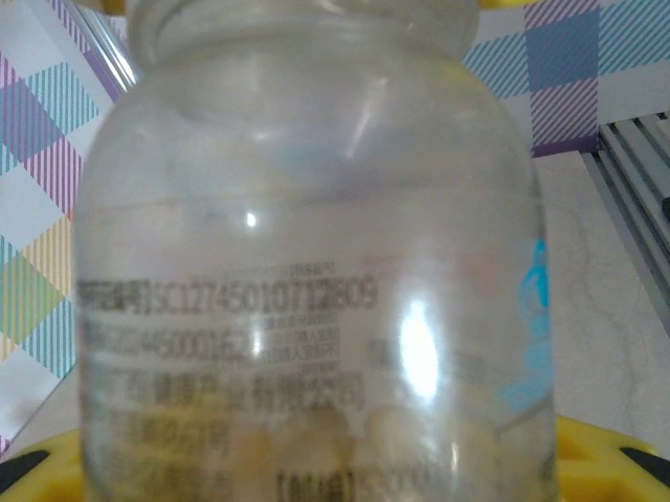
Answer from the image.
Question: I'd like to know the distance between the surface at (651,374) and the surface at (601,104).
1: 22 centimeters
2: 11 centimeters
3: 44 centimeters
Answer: 3

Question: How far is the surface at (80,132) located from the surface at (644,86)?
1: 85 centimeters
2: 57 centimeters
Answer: 1

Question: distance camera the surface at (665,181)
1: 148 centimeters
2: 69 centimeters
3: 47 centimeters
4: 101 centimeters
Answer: 3

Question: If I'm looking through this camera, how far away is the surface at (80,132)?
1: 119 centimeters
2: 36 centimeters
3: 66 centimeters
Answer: 3

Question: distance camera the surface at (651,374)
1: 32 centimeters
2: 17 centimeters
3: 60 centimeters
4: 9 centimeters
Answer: 1

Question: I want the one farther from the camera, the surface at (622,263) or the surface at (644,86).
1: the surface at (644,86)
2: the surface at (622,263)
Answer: 1

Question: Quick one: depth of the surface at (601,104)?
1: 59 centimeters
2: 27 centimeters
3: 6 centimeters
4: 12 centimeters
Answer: 1

